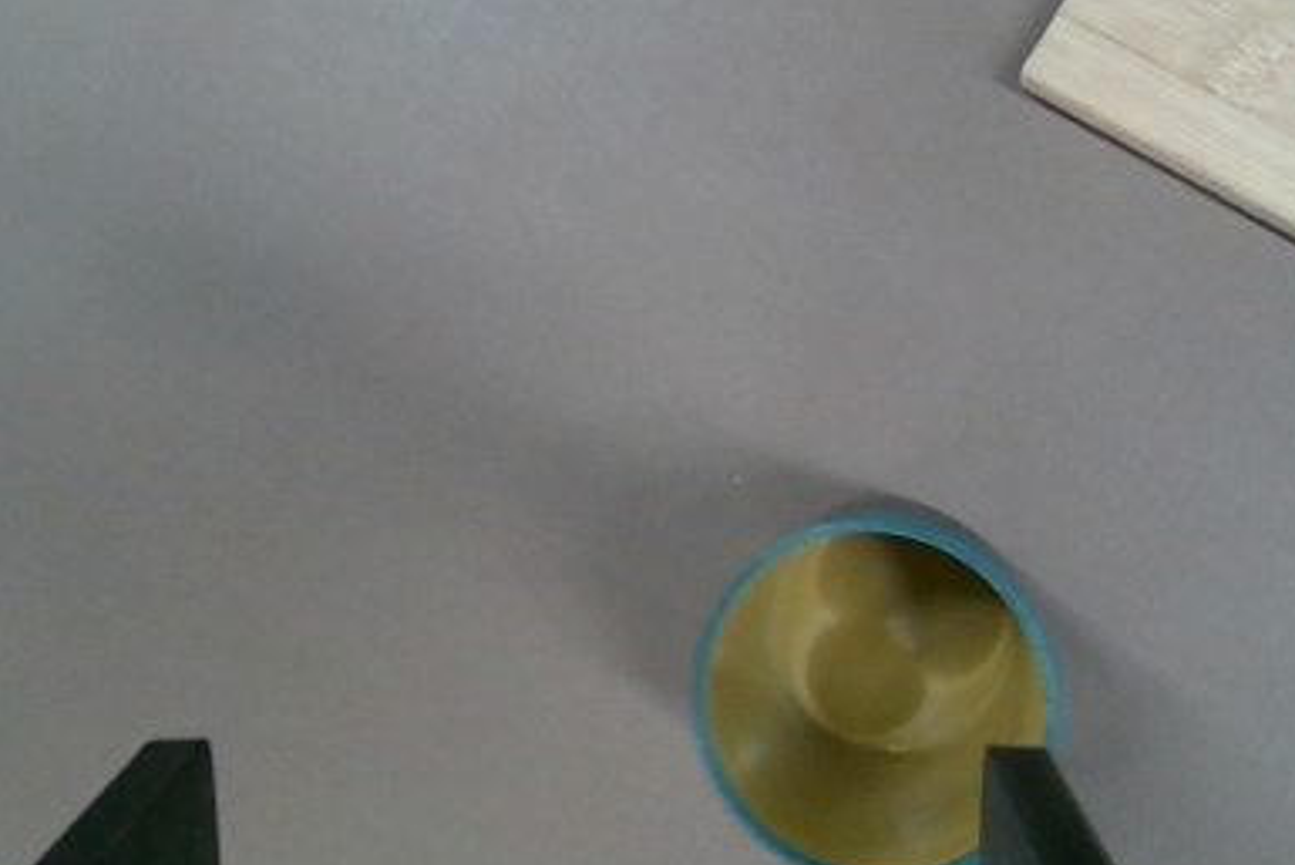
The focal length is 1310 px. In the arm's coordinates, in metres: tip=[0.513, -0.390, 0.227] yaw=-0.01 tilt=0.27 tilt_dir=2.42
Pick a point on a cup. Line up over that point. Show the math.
Cup: pixel (876, 651)
Spot straight below the gripper: (805, 599)
Gap right in the picture ≈ 0.020 m
Gap up in the picture ≈ -0.015 m
Picture right, in the arm's axes = (cos(yaw), sin(yaw)) = (cos(-0.01), sin(-0.01)) = (1.000, -0.010)
Picture up, in the arm's axes = (-sin(yaw), cos(yaw)) = (0.010, 1.000)
Move = gap right × picture right + gap up × picture up = 0.020 × (1.000, -0.010) + (-0.015) × (0.010, 1.000) = (0.020, -0.015) m
New position = tip + move = (0.513, -0.390) + (0.020, -0.015) = (0.533, -0.405) m
Distance to move = √(0.020² + (-0.015)²) = 0.025 m
Lined up already (within 0.02 m)? 0.025 ≥ 0.02, so no
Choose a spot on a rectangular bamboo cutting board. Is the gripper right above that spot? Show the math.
Rectangular bamboo cutting board: pixel (1293, 18)
Spot straight below the gripper: (805, 599)
Gap right in the picture ≈ 0.140 m
Gap up in the picture ≈ 0.160 m
Picture right, in the arm's axes = (cos(yaw), sin(yaw)) = (cos(-0.01), sin(-0.01)) = (1.000, -0.010)
Picture up, in the arm's axes = (-sin(yaw), cos(yaw)) = (0.010, 1.000)
Move = gap right × picture right + gap up × picture up = 0.140 × (1.000, -0.010) + 0.160 × (0.010, 1.000) = (0.142, 0.159) m
New position = tip + move = (0.513, -0.390) + (0.142, 0.159) = (0.655, -0.231) m
Distance to move = √(0.142² + 0.159²) = 0.213 m
Lined up (within 0.02 m)? 0.213 ≥ 0.02, so no
